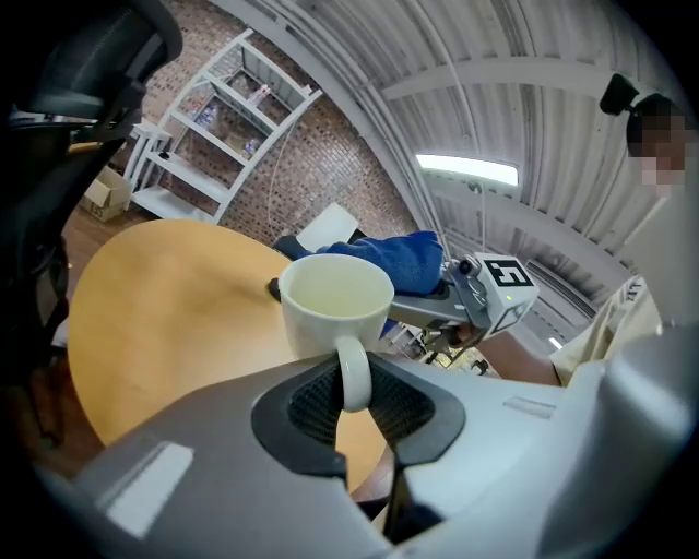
Prompt: How far apart are pixel (262, 240) and pixel (345, 126) in real space, point to point? A rough figure will do. Use a full sentence.
Response: The direct distance between pixel (262, 240) and pixel (345, 126) works out to 2.1 m.

Prompt: Say the depth of pixel (345, 126). A rough figure will do. Use a full sentence.
Response: The scene depth at pixel (345, 126) is 1.9 m.

Prompt: I want to know how far pixel (330, 236) is from the camera. A rough figure will do. Use a full sentence.
Response: The distance between the lens and pixel (330, 236) is 0.5 m.

Prompt: Please report the distance between the lens and pixel (291, 150). A rough figure will do. Use a full sentence.
Response: Looking through the camera, pixel (291, 150) is about 1.8 m away.

